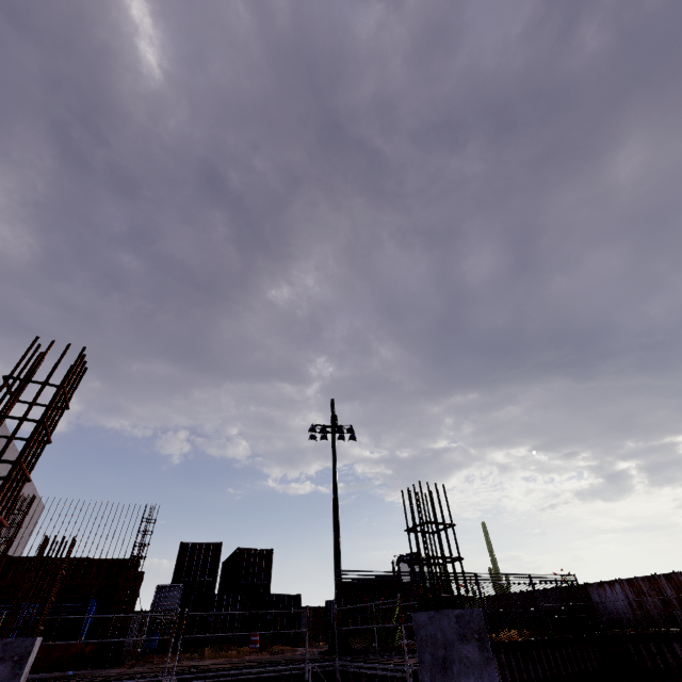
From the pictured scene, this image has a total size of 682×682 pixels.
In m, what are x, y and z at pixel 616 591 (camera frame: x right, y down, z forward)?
(16.03, 14.60, 19.84)

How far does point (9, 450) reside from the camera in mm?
23609

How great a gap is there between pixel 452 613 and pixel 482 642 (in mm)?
446

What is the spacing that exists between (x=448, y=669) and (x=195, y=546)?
845 inches

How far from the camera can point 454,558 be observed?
175 inches

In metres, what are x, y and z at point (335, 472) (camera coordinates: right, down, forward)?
(-0.31, 6.89, 17.86)

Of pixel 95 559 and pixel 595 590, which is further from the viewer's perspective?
pixel 595 590

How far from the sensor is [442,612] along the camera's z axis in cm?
392

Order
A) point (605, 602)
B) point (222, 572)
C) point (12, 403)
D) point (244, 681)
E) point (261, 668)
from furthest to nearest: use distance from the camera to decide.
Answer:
point (222, 572) → point (605, 602) → point (244, 681) → point (261, 668) → point (12, 403)

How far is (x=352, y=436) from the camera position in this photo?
64.8ft

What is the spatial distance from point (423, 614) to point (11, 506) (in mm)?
4568

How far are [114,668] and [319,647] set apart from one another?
1315cm

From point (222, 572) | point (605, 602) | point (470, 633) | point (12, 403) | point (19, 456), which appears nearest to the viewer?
point (19, 456)

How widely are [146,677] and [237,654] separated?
826 cm

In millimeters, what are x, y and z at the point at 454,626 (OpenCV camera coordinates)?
(1293, 3247, 3885)

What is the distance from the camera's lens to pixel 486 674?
3734mm

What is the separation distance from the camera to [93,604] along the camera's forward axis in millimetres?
11656

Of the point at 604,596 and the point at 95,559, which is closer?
the point at 95,559

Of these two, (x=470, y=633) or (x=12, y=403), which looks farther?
(x=470, y=633)

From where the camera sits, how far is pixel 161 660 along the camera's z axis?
13.1 m

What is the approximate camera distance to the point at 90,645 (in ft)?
34.6

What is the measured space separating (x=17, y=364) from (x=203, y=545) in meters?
21.6

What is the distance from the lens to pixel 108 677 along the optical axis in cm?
918
